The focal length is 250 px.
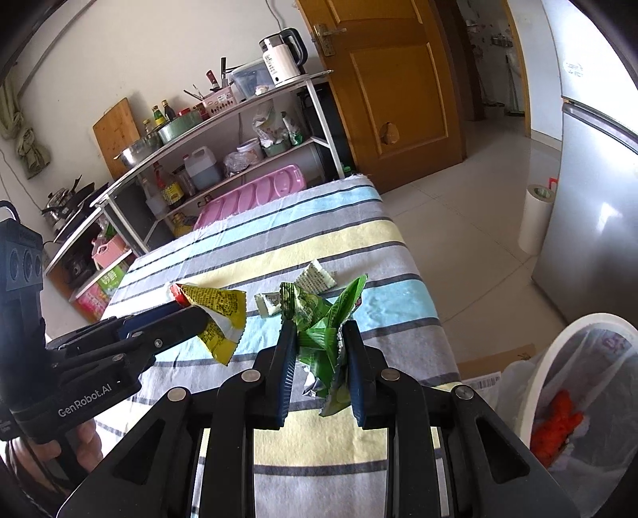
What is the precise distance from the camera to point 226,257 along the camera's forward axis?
353mm

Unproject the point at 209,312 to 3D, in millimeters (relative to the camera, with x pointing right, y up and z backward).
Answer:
(-70, -29, -146)

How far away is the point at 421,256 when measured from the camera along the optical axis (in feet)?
2.98

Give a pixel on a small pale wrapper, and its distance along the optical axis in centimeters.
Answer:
(269,303), 23.7 centimeters

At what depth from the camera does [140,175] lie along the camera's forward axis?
3.436 feet

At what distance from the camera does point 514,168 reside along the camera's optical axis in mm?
1124

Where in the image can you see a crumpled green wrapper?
(323,323)

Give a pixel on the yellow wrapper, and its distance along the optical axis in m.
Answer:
[221,319], 0.152 m

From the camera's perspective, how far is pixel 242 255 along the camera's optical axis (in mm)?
341

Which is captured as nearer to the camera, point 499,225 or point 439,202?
point 499,225

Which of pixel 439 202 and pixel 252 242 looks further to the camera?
pixel 439 202

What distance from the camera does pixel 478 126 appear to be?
177.4 centimetres

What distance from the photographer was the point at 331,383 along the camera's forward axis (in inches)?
4.12

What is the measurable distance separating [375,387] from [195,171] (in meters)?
1.34

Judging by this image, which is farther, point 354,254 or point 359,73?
point 359,73

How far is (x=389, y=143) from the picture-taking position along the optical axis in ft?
3.74

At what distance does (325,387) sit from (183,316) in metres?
0.09

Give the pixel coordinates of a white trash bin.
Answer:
[558, 359]

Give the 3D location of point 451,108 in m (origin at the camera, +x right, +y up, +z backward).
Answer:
(0.808, 0.957, -1.076)

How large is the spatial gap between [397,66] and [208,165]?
111.0cm

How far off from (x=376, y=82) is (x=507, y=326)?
117.8cm
